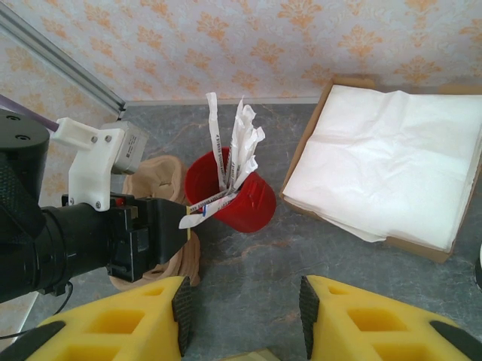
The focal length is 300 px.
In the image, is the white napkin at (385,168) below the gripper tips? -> No.
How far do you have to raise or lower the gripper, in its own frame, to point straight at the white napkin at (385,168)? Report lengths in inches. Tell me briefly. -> You'd move 3.2 inches down.
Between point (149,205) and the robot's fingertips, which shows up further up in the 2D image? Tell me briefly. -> In the 2D image, point (149,205) appears further up.
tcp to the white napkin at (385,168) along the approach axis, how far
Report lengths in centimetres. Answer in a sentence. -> The gripper's remaining advance to be level with the white napkin at (385,168) is 27.3 centimetres.
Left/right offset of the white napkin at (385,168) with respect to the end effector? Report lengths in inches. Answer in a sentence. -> Measured sideways from the fingers, the position of the white napkin at (385,168) is 7.1 inches to the right.
